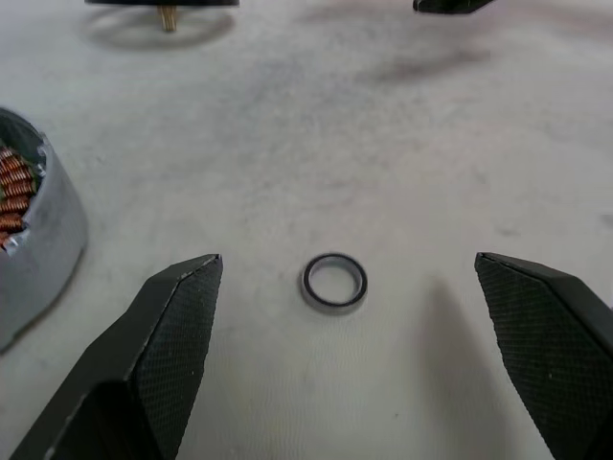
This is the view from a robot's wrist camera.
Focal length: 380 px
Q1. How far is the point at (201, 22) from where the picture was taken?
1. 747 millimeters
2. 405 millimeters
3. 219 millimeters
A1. 3

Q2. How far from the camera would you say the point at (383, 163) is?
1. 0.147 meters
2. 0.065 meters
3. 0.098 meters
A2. 1

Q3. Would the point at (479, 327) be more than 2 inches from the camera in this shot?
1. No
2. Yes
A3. 2

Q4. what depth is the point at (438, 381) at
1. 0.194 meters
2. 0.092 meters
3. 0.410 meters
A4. 2

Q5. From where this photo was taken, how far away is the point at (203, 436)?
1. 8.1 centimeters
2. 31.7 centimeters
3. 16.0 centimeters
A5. 1

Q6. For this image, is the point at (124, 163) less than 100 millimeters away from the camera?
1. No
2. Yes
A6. 1

